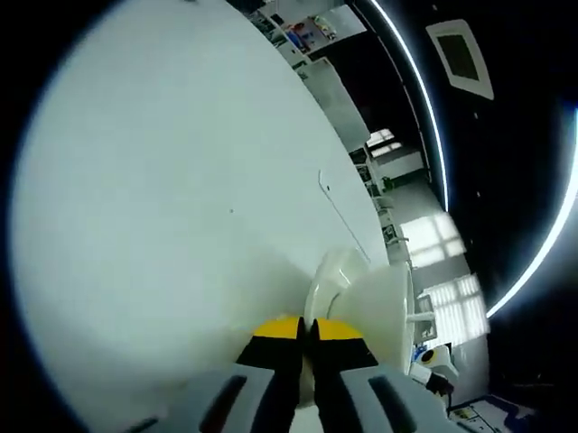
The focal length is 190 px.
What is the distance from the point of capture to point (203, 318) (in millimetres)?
90

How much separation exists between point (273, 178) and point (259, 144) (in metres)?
0.044

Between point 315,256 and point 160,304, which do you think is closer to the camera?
point 160,304

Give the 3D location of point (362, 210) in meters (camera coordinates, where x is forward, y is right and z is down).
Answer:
(0.641, 0.203, -0.073)

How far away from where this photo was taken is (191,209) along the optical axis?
105 millimetres

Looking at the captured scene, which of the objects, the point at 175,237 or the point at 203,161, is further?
the point at 203,161

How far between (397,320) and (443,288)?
491.3cm

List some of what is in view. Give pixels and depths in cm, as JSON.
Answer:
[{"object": "white tray", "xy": [385, 312], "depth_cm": 10.7}]

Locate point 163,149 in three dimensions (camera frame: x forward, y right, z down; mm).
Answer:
(92, -94, -55)

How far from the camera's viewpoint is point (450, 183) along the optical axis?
358.3 centimetres

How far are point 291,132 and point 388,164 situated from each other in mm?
6054

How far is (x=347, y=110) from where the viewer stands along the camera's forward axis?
789mm

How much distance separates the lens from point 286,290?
0.164 meters

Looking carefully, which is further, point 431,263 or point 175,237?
point 431,263

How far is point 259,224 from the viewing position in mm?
162

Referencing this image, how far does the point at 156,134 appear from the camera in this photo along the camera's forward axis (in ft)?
0.288

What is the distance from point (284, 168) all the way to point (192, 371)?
0.232m

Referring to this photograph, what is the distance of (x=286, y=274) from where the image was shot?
0.172 meters
